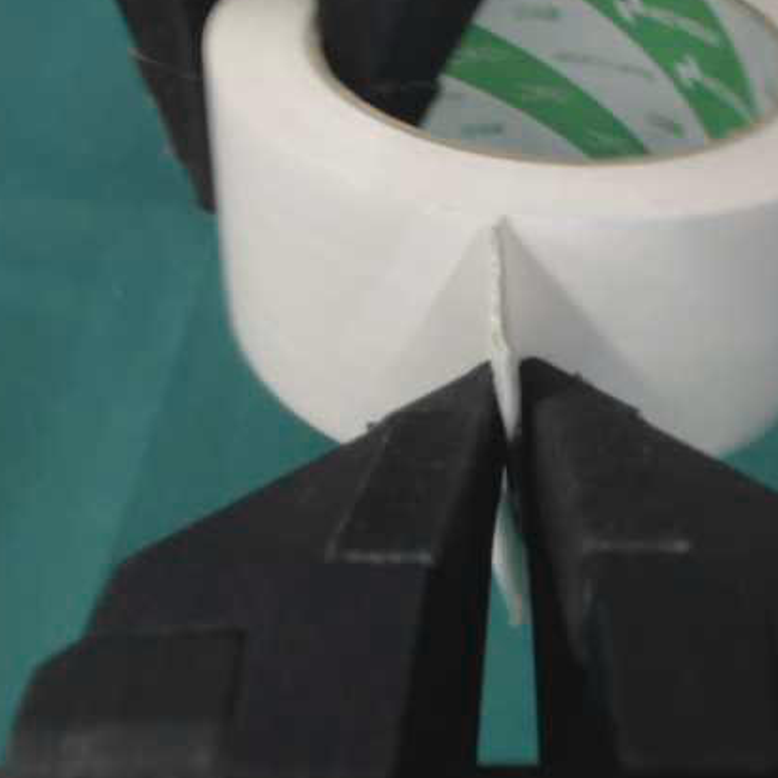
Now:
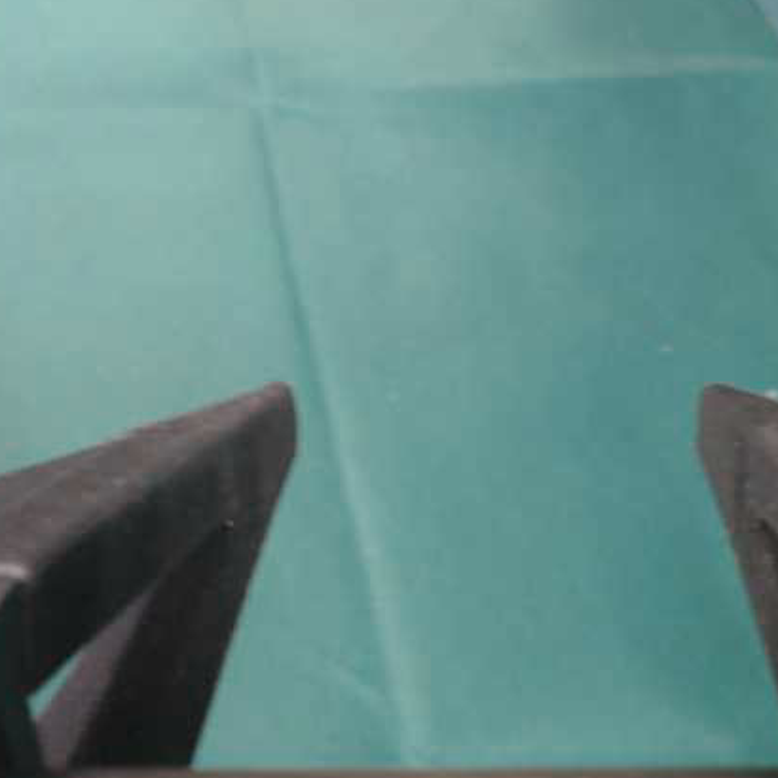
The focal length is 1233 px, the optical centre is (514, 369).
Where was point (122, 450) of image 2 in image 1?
on the gripper
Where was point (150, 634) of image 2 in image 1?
on the gripper
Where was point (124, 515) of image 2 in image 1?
on the gripper
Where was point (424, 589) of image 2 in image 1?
out of view
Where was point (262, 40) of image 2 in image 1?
out of view
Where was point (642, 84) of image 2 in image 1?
out of view
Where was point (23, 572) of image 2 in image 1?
on the gripper
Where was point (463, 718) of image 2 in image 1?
out of view
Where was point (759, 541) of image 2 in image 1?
on the gripper
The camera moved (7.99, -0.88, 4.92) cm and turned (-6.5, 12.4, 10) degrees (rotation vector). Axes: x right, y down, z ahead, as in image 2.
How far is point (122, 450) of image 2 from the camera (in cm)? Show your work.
Match in image 1: it moves with the camera, so can't triangulate
Estimated depth: about 11.8 cm
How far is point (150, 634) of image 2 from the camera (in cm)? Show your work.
Match in image 1: it moves with the camera, so can't triangulate
Estimated depth: about 12.3 cm
